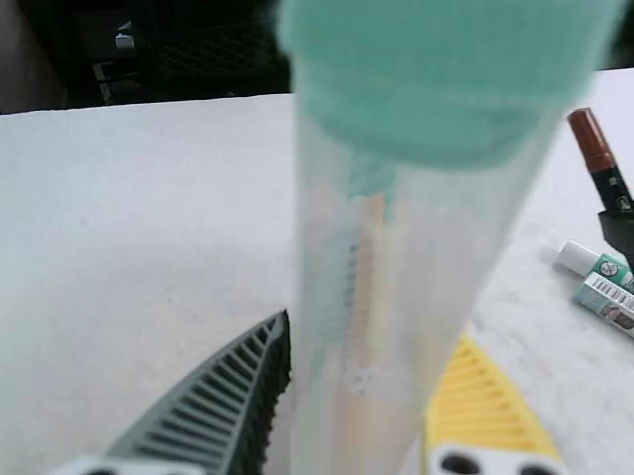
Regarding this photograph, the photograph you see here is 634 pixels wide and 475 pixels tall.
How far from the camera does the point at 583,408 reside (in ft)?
0.754

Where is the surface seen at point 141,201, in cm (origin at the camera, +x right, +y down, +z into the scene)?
(-13.4, -3.0, 34.2)

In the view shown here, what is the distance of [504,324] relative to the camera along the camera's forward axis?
0.872 ft

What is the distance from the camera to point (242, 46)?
710mm

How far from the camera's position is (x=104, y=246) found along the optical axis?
0.310 m

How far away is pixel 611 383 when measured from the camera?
0.785 ft

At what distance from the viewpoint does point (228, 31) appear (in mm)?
705

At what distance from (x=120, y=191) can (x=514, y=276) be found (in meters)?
0.295

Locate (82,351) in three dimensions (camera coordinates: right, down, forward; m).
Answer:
(-0.132, 0.063, 0.254)

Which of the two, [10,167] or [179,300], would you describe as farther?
[10,167]

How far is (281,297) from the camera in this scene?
0.279 meters

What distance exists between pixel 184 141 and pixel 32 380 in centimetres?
22.9

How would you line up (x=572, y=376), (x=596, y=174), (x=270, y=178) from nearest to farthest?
1. (x=596, y=174)
2. (x=572, y=376)
3. (x=270, y=178)

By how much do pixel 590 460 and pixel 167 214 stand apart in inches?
11.68

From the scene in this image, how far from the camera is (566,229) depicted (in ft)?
1.053

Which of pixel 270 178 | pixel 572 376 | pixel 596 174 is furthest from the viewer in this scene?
pixel 270 178

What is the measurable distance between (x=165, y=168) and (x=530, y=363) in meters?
0.300

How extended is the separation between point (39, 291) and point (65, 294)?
0.018 metres

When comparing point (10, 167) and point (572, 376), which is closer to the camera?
point (572, 376)

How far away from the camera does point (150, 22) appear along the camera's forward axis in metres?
0.722

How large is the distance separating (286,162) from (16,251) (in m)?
0.207

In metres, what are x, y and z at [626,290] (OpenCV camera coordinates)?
(0.187, 0.030, 0.270)

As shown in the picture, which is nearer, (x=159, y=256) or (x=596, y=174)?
(x=596, y=174)
